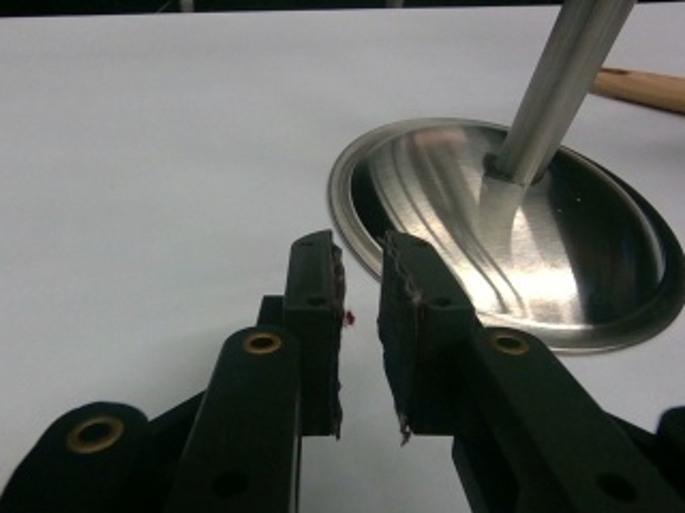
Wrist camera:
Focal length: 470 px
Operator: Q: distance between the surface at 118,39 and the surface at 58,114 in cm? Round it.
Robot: 9 centimeters.
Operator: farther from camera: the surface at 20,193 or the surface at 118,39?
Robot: The surface at 118,39.
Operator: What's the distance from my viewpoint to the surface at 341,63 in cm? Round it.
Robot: 30 centimeters.
